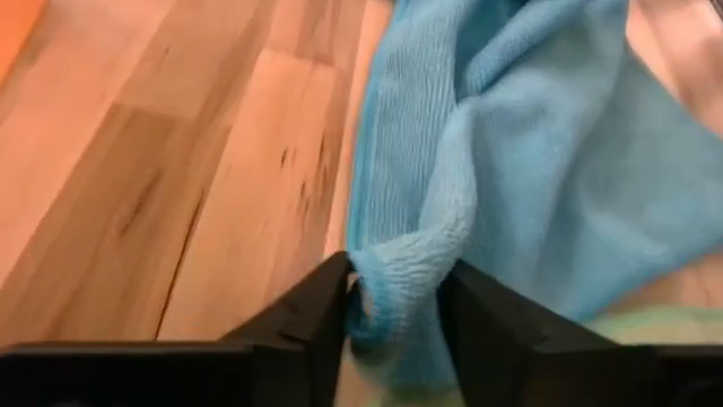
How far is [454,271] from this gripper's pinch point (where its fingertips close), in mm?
23

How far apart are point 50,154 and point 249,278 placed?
0.268 feet

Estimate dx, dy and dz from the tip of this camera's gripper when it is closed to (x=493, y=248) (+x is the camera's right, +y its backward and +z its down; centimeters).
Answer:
(3.6, -2.0, -0.4)

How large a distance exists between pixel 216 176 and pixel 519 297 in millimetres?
113

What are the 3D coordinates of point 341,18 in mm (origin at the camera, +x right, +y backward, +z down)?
(-12, -200, -104)

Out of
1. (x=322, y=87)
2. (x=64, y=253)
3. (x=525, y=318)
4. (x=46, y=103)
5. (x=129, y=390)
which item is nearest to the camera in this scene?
(x=129, y=390)

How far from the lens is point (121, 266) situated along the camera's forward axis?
0.379ft

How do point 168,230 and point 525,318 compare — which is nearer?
point 525,318

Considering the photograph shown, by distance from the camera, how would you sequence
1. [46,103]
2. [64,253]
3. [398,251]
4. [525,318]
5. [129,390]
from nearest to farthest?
[129,390] < [525,318] < [398,251] < [64,253] < [46,103]

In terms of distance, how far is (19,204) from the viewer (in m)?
0.116

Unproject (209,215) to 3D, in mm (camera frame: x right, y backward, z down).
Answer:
(-56, -131, 3)

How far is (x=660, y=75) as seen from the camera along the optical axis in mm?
262

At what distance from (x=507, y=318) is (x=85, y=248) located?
12.5 cm

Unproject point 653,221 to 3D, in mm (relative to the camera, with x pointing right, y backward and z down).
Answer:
(133, -166, 7)

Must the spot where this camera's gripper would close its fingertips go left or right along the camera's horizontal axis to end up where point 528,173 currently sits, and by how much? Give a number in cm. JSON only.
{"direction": "right", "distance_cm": 5.4}

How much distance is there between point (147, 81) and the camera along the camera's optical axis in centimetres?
15.0

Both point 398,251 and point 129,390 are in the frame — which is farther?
point 398,251

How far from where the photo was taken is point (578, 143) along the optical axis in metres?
0.157

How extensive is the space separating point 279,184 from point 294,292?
76 millimetres

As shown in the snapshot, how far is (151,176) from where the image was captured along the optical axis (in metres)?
0.132

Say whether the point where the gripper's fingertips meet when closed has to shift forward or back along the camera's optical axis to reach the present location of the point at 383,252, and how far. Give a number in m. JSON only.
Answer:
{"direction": "back", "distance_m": 0.020}

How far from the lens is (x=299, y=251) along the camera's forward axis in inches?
5.34

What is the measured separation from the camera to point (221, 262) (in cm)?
12.6

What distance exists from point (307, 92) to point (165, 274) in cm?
9.9

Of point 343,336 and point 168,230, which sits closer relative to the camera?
point 343,336

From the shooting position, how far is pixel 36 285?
107 millimetres

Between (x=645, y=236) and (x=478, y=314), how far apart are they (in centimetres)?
13.1
